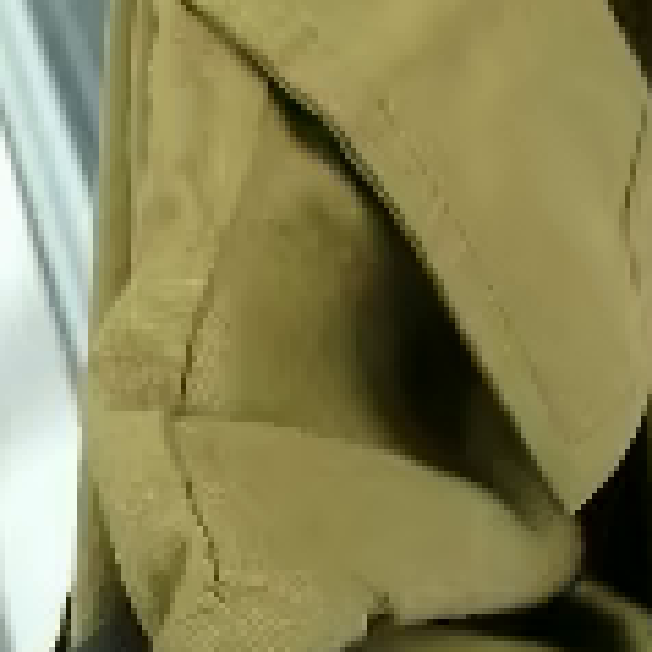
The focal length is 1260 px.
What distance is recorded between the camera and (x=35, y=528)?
0.637 meters

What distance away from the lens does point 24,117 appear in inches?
33.64

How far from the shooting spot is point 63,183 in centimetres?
80.4

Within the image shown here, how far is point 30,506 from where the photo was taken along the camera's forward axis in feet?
2.122

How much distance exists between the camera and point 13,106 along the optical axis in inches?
34.05

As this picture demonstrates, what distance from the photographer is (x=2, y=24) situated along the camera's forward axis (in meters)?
0.928

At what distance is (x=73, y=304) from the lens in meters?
0.736

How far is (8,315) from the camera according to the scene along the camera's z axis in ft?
2.427
